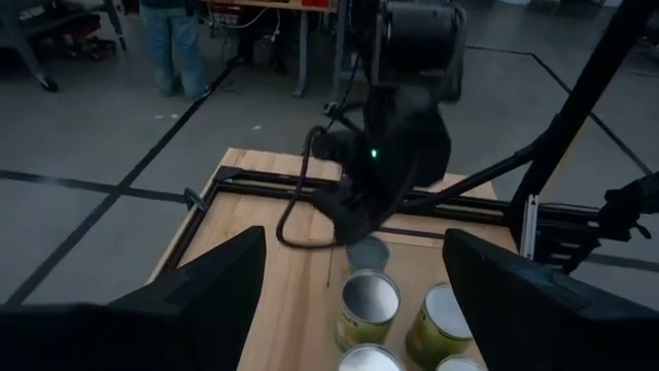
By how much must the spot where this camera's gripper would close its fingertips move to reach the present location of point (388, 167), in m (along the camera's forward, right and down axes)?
(0.183, 0.040, -0.037)

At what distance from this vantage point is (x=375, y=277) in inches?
15.48

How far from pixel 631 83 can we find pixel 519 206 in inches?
179.42

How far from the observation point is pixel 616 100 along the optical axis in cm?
350.1

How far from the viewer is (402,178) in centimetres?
29.0

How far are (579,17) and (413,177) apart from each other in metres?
6.999

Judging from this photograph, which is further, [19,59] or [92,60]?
[92,60]

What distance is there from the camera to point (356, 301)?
0.368 metres

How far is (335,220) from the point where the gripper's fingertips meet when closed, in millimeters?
232

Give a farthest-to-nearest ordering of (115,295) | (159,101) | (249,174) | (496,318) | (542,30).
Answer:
(542,30)
(159,101)
(115,295)
(249,174)
(496,318)

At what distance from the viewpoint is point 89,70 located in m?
3.214

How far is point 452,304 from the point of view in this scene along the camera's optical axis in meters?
0.370

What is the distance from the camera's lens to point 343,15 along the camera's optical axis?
104.63 inches

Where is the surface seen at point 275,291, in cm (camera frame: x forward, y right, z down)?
(63.9, -10.8, 19.7)

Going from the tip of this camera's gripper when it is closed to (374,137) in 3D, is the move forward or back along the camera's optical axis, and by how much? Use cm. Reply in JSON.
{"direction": "forward", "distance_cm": 21.4}

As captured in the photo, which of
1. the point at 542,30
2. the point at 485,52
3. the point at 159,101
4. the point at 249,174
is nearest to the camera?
the point at 249,174

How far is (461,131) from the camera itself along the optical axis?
277.7 cm

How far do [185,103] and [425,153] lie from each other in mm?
2992

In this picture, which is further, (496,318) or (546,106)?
(546,106)

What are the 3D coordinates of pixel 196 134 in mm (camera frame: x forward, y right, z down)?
(2514, -1025, -407)

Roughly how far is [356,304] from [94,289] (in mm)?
1631

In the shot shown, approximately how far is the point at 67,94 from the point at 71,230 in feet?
5.721

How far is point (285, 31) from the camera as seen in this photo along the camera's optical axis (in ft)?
10.464

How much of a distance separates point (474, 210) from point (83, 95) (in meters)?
3.320

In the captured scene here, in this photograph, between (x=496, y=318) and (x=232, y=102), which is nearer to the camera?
(x=496, y=318)

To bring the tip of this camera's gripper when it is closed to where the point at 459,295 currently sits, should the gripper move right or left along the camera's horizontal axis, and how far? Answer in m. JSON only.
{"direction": "right", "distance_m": 0.028}

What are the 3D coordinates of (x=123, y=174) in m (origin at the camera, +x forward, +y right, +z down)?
(2.118, -1.336, -0.088)
